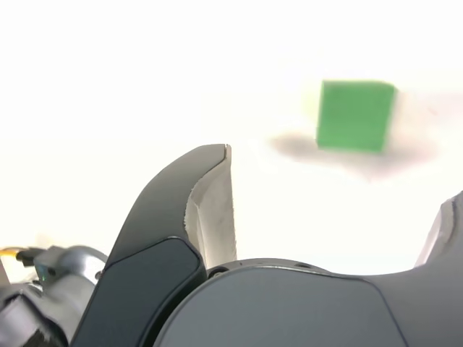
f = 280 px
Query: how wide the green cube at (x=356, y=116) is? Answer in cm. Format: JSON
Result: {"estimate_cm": 5.2}
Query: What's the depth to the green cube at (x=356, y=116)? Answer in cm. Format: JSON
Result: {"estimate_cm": 21.0}
